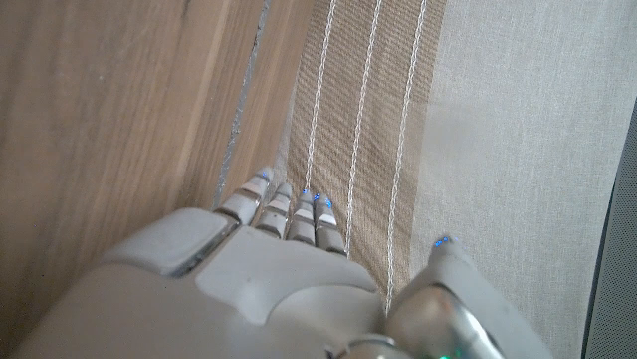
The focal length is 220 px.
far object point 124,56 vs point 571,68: point 571,68
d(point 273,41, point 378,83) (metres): 0.289
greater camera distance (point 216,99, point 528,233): point 528,233
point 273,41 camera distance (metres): 0.316
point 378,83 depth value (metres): 0.521
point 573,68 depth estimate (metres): 0.519
